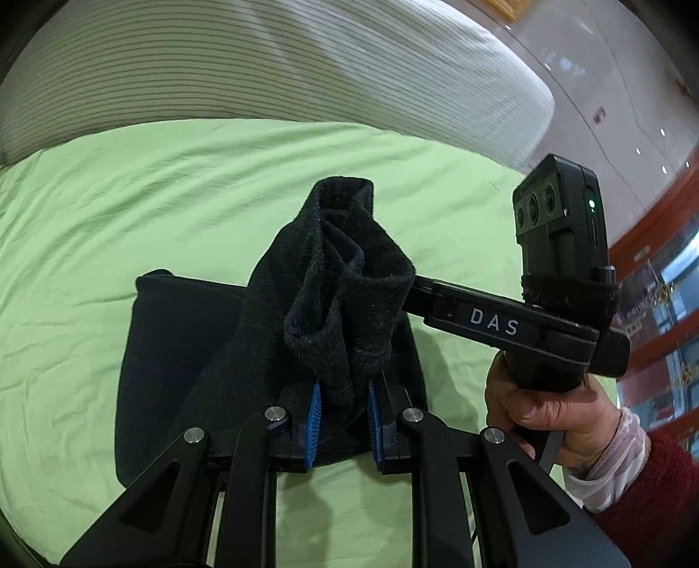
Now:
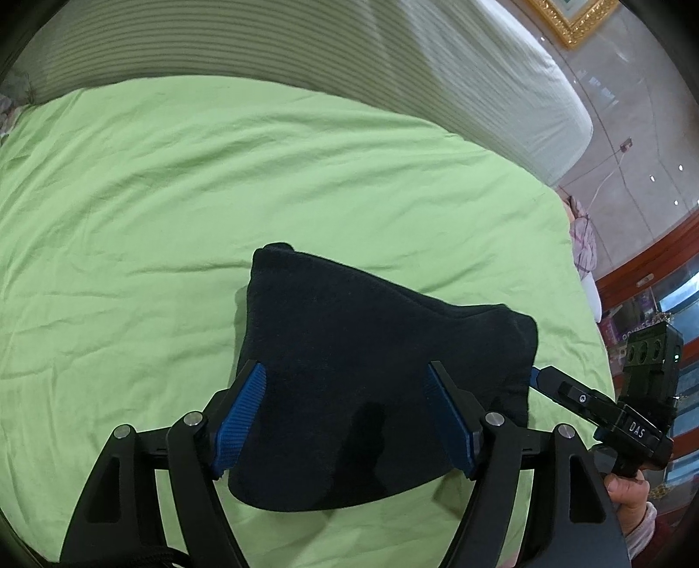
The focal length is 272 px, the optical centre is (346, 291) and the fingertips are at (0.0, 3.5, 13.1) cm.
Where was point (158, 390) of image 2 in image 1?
[93, 396]
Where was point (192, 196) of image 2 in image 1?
[119, 236]
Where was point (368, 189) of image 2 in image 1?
[278, 204]
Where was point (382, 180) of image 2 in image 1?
[294, 192]
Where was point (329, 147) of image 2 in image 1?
[237, 170]
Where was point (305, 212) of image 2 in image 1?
[211, 235]
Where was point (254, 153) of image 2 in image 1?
[169, 190]
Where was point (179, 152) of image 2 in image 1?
[108, 200]
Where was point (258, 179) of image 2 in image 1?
[172, 213]
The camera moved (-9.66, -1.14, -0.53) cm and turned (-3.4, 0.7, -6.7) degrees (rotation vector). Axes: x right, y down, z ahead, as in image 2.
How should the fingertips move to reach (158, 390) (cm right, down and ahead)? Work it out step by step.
Same point in image 1: (93, 396)
Lens distortion: too large to triangulate
Depth ~ 14.3 cm
Right of the camera ~ -12.8 cm
Down from the camera ~ 6.7 cm
From the fingertips = (right, down, depth) - fingertips = (-12.8, 6.7, 14.3) - (0.0, 3.5, 13.1) = (-12.8, 3.2, 1.2) cm
Between the fingers? no
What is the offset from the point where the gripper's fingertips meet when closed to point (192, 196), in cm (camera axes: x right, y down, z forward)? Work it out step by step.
Same point in image 1: (119, 236)
Lens distortion: too large to triangulate
Depth ~ 21.0 cm
Right of the camera ~ -14.3 cm
Down from the camera ~ -8.8 cm
From the fingertips = (right, down, depth) - fingertips = (-14.3, -8.8, 21.0) - (0.0, 3.5, 13.1) = (-14.3, -12.3, 7.9) cm
Between the fingers? no
